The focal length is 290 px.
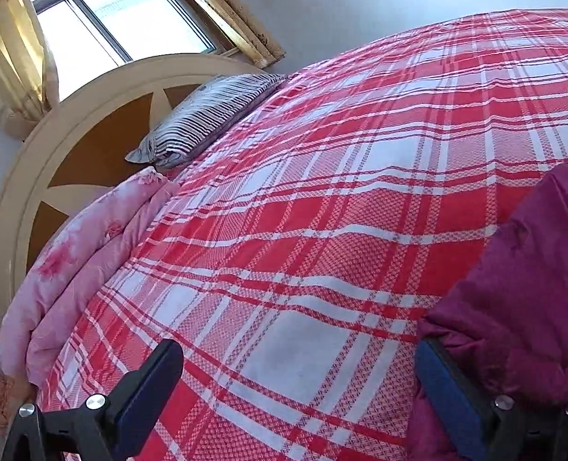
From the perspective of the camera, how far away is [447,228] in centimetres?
12.6

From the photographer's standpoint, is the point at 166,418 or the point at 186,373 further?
the point at 186,373

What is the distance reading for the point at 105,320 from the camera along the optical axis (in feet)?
0.994

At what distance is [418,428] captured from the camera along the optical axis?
2.71 inches

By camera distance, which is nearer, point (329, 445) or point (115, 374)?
point (329, 445)

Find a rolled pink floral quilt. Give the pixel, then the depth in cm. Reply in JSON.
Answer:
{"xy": [77, 265], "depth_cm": 41.4}

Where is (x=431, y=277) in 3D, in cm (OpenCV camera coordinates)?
(6.5, 2.0, 11.3)

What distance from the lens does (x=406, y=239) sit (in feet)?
0.445

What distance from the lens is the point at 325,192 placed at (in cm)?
20.6

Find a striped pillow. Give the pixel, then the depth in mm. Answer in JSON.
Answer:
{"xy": [207, 116], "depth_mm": 804}

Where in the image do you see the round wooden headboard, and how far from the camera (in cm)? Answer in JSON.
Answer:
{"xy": [77, 139], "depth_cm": 76.7}

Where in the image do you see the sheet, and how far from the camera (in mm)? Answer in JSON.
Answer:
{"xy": [295, 218], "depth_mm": 205}

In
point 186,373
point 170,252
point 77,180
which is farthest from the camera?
point 77,180

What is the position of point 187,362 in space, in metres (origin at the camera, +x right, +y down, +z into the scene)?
(-0.062, 0.081, 0.158)

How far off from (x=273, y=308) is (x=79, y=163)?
98.5 cm

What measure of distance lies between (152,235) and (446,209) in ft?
1.373

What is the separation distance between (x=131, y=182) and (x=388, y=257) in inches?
21.52

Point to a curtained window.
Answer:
(109, 14)

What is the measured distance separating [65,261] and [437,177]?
551mm

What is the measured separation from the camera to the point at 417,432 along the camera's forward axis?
2.67 inches

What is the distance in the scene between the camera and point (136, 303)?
277 mm

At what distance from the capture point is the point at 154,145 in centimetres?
81.8
